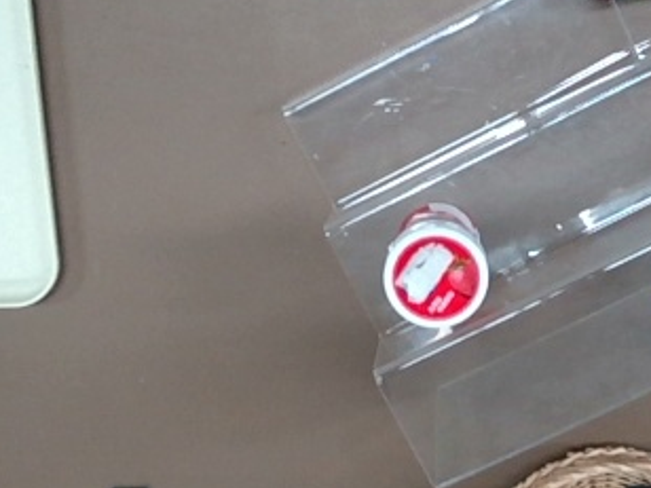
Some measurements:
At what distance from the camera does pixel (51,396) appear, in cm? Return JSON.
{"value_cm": 65.2}
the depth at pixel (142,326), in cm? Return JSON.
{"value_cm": 62.7}
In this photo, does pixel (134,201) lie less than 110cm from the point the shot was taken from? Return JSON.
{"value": true}
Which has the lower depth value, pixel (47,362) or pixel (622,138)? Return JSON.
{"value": "pixel (622,138)"}
